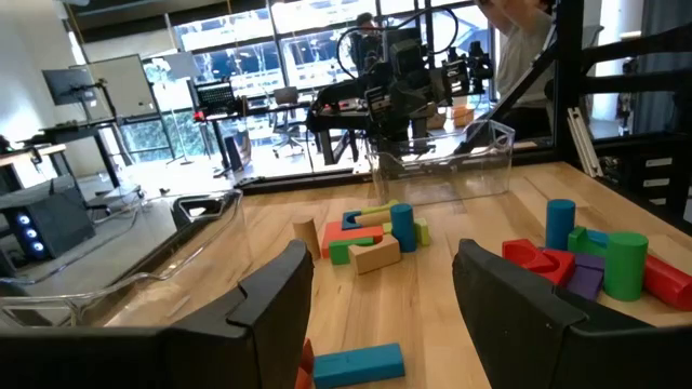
[request] If the green cylinder seen at [628, 243] and the blue block seen at [373, 363] traded places in a tray, with the green cylinder seen at [628, 243] moving to where the blue block seen at [373, 363] is, which way in the image would the green cylinder seen at [628, 243] move, left or right?
(A) left
(B) right
[reply] (A)
[request] Gripper shoves the green cylinder seen at [628, 243] sideways, camera view: which way does it go, left or right?
(A) left
(B) right
[reply] (B)
